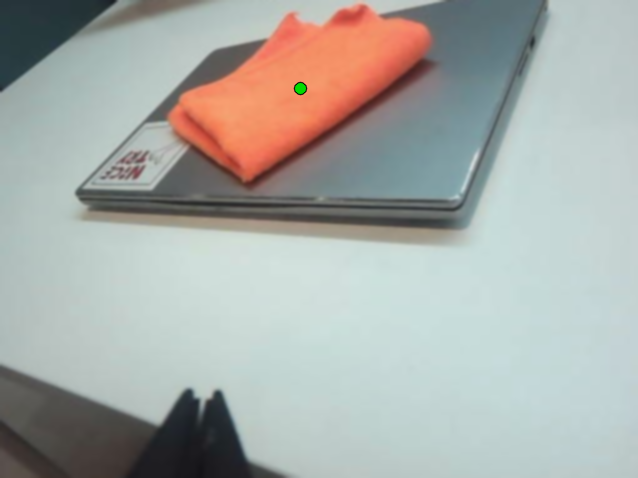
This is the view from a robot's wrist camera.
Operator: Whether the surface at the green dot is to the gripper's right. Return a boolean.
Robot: true
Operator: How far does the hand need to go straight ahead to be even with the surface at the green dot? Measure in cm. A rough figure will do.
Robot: Counting only the direction the gripper points, the surface at the green dot is ahead of the jaw tips by 31 centimeters.
